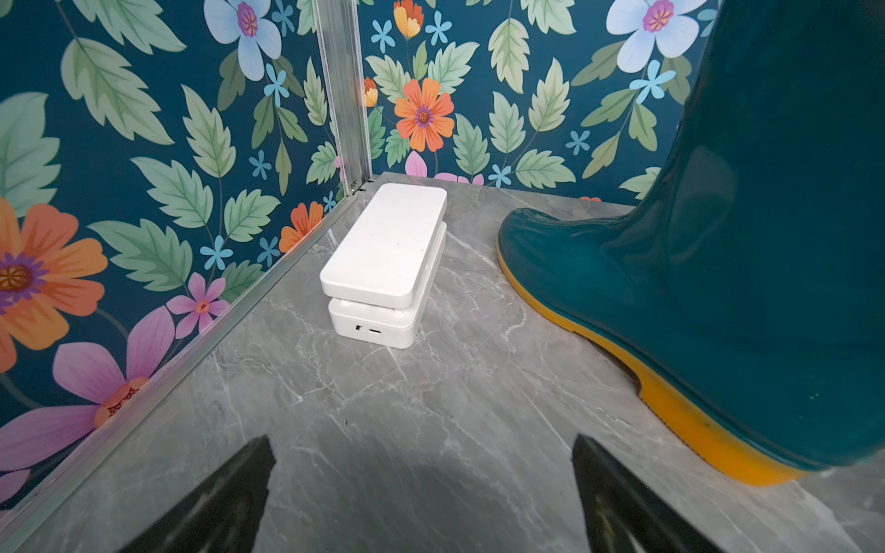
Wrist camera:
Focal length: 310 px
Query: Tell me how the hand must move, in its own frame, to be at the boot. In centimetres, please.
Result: 14.8 cm to the right, then 1.5 cm up, then 7.2 cm forward
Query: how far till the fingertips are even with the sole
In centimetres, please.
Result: 4.7 cm
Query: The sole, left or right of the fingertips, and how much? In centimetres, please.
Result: 15.7 cm to the right
